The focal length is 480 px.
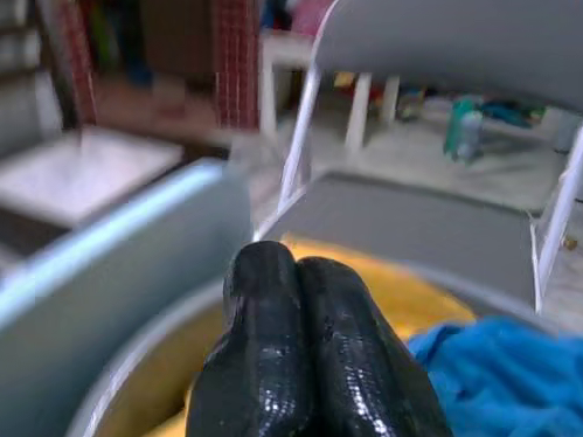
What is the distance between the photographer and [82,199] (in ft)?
2.55

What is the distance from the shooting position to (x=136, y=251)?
32.3cm

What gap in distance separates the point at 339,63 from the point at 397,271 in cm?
54.8

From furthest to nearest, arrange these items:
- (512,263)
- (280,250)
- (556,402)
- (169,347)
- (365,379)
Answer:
(512,263) > (169,347) > (556,402) > (280,250) > (365,379)

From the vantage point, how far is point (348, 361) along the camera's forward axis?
0.06m

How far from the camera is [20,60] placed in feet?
3.18

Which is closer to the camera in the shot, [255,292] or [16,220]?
[255,292]

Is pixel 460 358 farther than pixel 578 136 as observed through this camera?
No

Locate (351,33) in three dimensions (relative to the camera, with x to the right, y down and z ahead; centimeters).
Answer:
(9.8, -30.7, 81.0)

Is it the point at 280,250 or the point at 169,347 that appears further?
the point at 169,347

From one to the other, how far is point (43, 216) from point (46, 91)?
466 millimetres

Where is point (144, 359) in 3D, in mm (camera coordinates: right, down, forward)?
(-96, 92, 300)

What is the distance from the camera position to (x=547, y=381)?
244 mm

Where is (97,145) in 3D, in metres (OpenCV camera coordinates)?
(-0.387, -0.145, 0.931)

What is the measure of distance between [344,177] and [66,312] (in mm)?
690

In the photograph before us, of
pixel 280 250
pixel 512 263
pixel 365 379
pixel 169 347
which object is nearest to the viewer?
pixel 365 379

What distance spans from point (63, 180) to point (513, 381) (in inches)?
31.06

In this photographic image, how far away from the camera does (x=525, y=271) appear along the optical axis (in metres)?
0.68

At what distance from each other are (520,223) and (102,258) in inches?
28.06

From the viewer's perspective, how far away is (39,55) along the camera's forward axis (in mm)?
959

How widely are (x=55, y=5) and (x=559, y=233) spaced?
1092 mm

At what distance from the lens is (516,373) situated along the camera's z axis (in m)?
0.25

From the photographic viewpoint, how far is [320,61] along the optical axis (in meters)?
0.82
